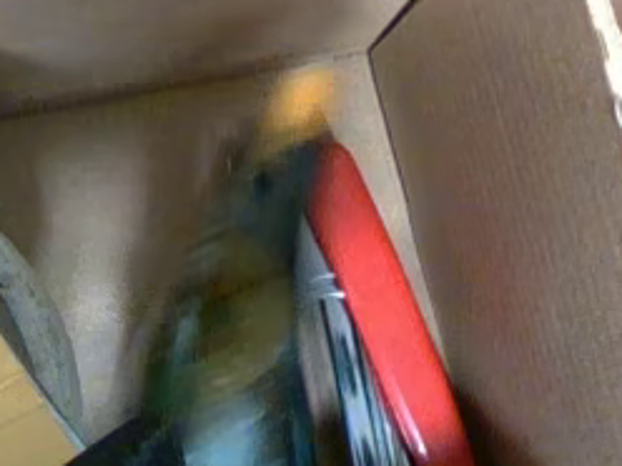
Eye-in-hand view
### Please report the distance between the lens and pixel (460, 63). Measure in cm.
16.0

### Guess how far pixel (485, 73) is from the lens. Measure in cm.
15.1

### From the camera's viewpoint, is pixel (442, 121) closer in than pixel (570, 349)?
No

### Depth reading at pixel (164, 73)? Measure in cm.
18.7

### Find the depth of pixel (475, 281). Measure in cm.
17.6

### What is the Euclidean distance between pixel (342, 196) and pixel (460, 63)? Measure in cm.
4.0

### Say how far pixel (164, 73) is from pixel (475, 281). Measure in cm.
8.3

